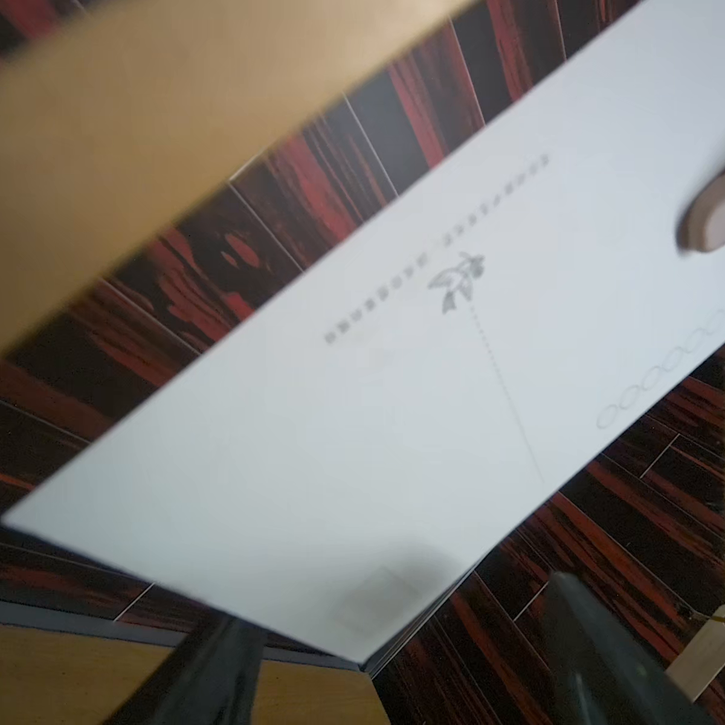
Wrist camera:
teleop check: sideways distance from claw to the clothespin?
right: 6.8 cm
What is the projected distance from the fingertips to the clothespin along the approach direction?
2.9 cm
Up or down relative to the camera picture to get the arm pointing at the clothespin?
up
